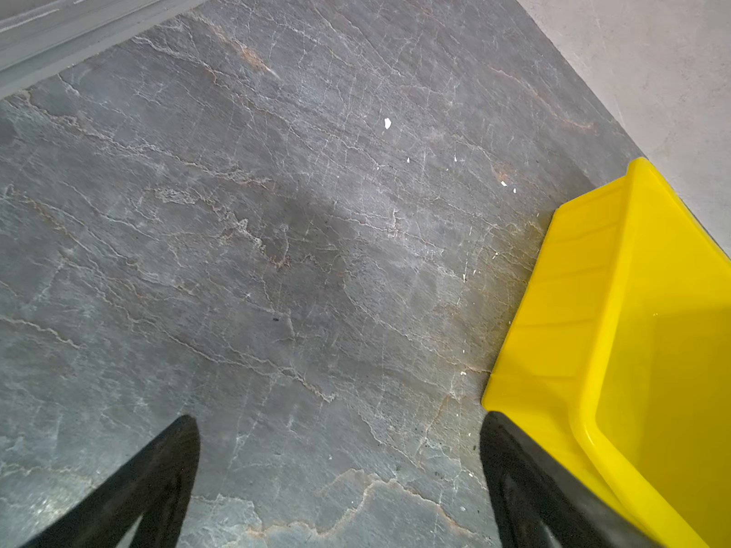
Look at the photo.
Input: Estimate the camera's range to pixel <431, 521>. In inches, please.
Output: 7.7 in.
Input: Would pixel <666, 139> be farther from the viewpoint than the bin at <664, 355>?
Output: Yes.
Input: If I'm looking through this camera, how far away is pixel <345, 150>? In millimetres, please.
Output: 233 mm.
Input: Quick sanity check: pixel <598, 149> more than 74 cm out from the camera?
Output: No.
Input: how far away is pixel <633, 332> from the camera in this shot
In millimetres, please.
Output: 334 mm.
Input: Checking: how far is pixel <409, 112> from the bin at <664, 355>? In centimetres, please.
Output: 33.0 cm.
